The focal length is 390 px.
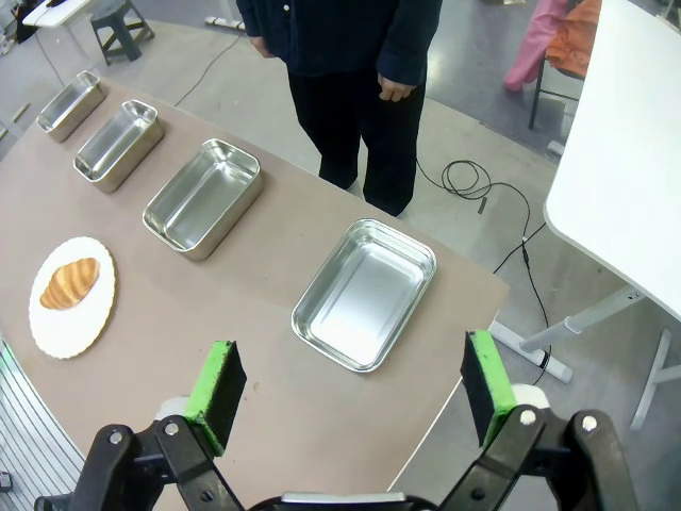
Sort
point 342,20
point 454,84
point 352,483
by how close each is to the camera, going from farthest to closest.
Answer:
point 454,84
point 342,20
point 352,483

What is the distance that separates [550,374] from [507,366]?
17.8 centimetres

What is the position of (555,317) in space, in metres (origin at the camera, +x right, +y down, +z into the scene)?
(0.866, 0.219, 1.370)

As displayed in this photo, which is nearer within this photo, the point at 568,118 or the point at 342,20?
the point at 342,20

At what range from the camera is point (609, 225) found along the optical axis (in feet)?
1.814

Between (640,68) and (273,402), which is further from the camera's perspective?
(640,68)

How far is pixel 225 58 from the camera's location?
210.6 cm

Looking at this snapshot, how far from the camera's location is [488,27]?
208.1 centimetres

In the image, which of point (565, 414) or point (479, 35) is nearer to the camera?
point (565, 414)

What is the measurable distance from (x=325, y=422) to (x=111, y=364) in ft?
1.137

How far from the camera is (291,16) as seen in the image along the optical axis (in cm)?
64.3

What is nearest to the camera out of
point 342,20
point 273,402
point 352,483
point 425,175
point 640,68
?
point 352,483

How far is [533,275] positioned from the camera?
144.7 centimetres

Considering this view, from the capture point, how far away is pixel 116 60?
2.261m

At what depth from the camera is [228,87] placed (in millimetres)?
1989

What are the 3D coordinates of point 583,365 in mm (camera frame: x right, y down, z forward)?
(958, 403, 1268)

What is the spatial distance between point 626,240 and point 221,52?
242.1 cm

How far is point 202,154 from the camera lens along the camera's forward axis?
0.590 meters

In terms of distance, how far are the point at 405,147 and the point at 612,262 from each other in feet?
2.334

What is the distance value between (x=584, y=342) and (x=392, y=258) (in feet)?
4.013

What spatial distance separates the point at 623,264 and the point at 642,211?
0.456 feet

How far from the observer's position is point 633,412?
3.821ft

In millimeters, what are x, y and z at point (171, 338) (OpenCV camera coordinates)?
(-250, 110, 524)
